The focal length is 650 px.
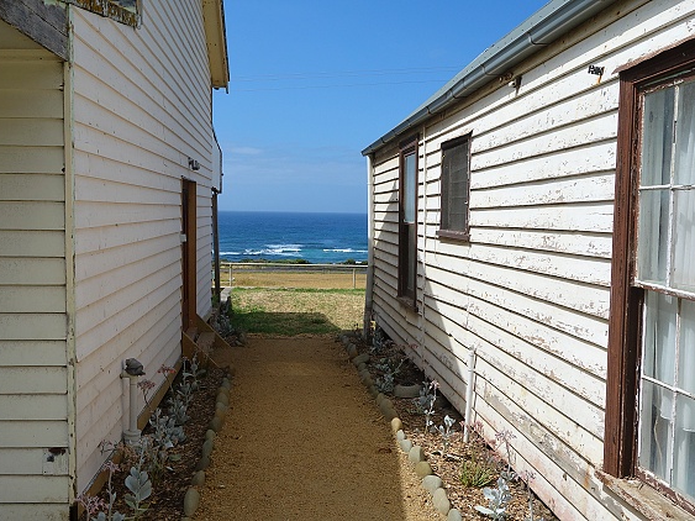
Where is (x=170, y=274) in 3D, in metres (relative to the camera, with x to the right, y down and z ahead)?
(-2.02, 0.16, 7.34)

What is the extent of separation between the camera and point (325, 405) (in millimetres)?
7037

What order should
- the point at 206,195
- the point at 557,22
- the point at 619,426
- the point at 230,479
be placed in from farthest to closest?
the point at 206,195 > the point at 230,479 > the point at 557,22 > the point at 619,426

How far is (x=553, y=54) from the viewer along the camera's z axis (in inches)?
169

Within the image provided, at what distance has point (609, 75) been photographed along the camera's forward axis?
3.53 meters

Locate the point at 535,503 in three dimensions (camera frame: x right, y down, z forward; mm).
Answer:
(1233, 1600, 4386)

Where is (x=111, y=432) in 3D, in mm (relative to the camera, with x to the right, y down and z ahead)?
(-1689, 1234, 4576)

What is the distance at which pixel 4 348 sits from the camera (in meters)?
3.56

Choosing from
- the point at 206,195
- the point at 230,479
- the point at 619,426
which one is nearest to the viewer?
the point at 619,426

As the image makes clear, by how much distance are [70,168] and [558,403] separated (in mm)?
3190

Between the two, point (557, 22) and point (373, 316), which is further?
point (373, 316)

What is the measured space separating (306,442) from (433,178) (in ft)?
10.3

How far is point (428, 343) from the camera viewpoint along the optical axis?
7253mm

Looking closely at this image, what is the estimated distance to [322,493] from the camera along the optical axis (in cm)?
475

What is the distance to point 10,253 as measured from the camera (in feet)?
11.6

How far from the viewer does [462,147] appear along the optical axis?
634 centimetres

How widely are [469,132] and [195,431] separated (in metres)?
3.71

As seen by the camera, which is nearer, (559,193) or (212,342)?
(559,193)

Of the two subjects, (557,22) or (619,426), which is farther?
(557,22)

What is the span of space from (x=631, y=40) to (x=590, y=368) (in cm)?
172

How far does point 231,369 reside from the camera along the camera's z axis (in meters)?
8.21

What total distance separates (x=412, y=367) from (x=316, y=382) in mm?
1208

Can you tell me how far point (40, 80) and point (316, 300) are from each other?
13.1m
